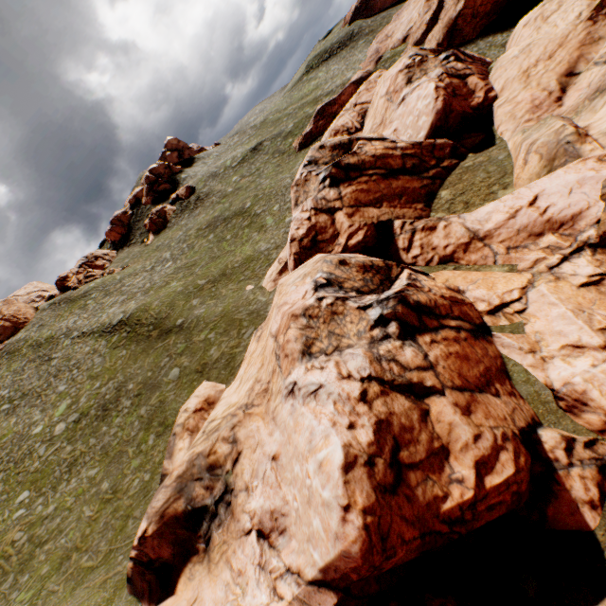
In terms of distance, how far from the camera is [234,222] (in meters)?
43.1

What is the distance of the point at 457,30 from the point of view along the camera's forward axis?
38.2 m

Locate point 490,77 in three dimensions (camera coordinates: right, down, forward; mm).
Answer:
(16597, -20042, 26891)

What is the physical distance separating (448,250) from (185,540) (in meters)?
21.8

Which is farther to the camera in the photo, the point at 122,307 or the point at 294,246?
the point at 122,307

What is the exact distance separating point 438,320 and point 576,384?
17.5ft

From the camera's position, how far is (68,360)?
36.8 m

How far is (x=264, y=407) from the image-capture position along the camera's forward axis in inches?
631

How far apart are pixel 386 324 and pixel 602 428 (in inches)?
323

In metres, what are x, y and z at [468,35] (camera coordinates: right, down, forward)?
(20.50, -33.19, 37.59)

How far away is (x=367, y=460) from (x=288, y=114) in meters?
69.2

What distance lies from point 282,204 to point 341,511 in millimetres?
35157

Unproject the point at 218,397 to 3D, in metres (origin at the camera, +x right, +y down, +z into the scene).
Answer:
(-6.16, 6.85, 22.02)

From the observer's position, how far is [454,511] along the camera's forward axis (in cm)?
934

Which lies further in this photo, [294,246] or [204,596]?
[294,246]

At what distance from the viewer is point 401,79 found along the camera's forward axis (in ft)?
100

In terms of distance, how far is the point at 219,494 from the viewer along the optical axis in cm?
1500

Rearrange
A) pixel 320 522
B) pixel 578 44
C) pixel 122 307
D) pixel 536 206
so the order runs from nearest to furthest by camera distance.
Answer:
pixel 320 522, pixel 536 206, pixel 578 44, pixel 122 307

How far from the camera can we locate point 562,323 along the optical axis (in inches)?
508

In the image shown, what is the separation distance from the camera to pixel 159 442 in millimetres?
22781

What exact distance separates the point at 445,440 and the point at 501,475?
1760 millimetres

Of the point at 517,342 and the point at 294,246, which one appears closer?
the point at 517,342

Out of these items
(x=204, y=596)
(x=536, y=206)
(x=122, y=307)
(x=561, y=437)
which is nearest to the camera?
(x=561, y=437)
